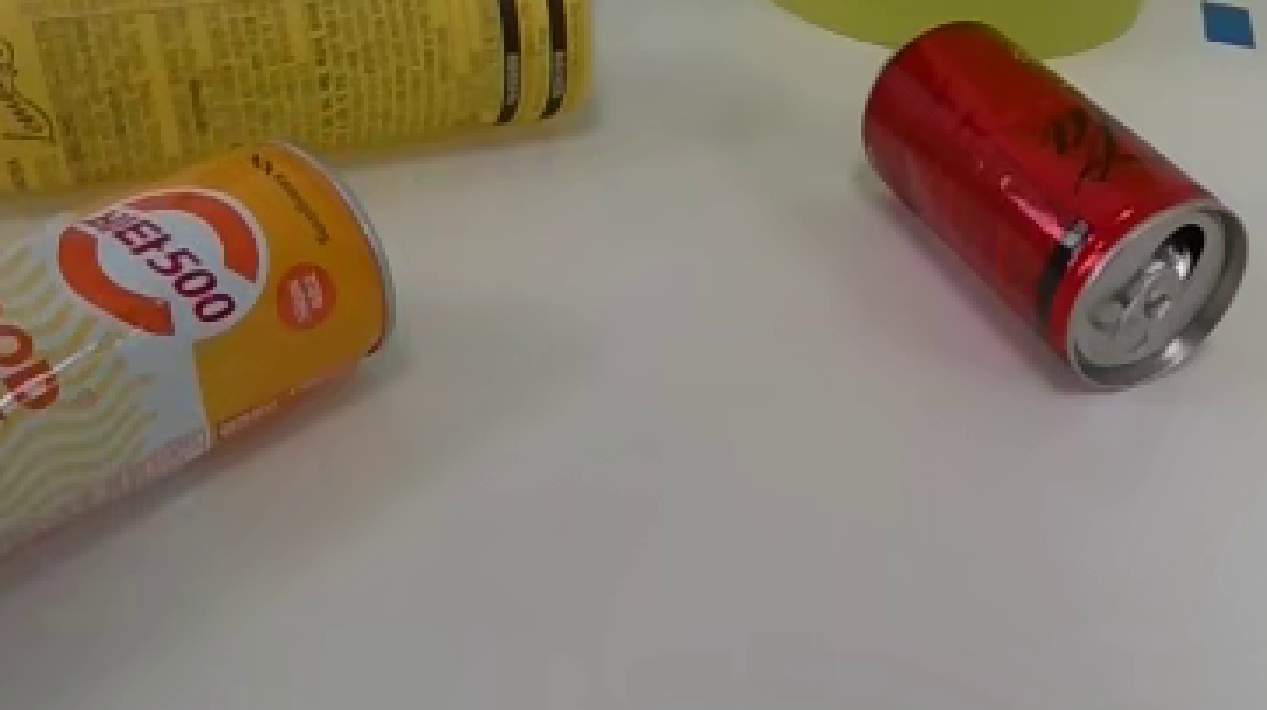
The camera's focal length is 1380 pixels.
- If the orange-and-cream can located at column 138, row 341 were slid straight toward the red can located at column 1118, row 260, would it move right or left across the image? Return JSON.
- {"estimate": "right"}
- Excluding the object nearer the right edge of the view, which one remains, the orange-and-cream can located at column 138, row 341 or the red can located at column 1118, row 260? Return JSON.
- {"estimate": "the orange-and-cream can"}
